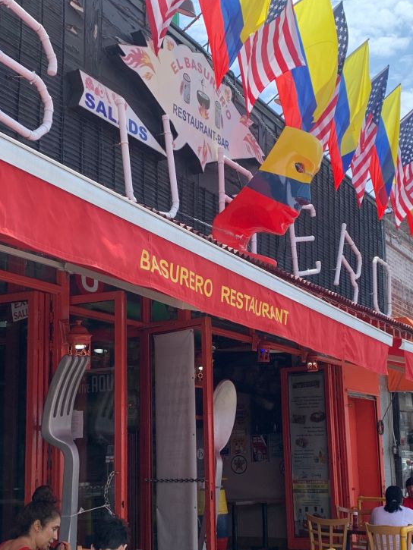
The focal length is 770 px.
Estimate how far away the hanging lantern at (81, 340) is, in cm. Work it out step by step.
Opposite edges: (79, 320), (79, 355)
Physical span: about 27.8 cm
Span in pixels = 355 - 320 = 35 px
Distance = focal length * physical span / span in pixels = 770 * 27.8 / 35 = 611.6 cm
